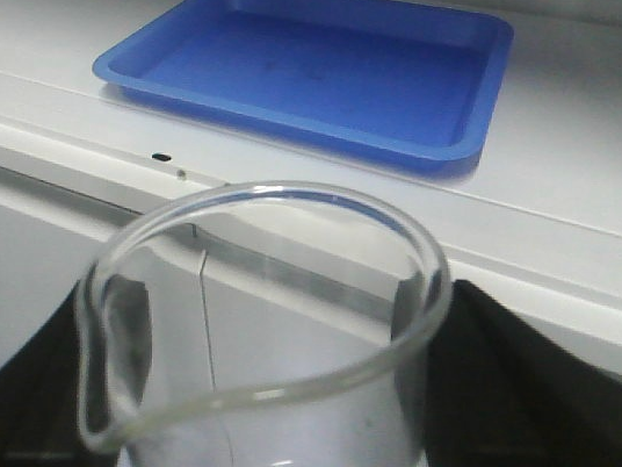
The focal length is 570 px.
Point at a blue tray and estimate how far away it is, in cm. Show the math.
Position in the image: (298, 66)
Edges: (146, 25), (494, 103)
Size in pixels = √((494 − 146)² + (103 − 25)²) = 357 px
True size ≈ 32.6 cm
Distance = focal length × true size / size in pixels = 570 × 32.6 / 357 = 52.1 cm
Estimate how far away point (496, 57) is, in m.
0.507
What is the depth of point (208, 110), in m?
0.458
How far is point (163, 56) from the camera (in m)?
0.562
